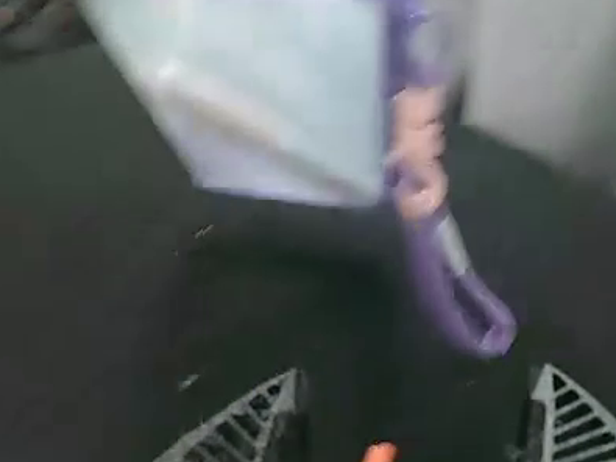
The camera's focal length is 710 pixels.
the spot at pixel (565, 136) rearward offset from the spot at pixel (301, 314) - 260 millimetres
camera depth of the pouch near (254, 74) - 318 millimetres
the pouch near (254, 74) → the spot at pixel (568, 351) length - 202 millimetres
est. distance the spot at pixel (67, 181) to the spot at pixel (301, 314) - 189 millimetres
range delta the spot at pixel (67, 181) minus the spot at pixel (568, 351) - 119 millimetres
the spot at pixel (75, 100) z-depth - 534 millimetres
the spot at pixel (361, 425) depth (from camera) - 320 millimetres
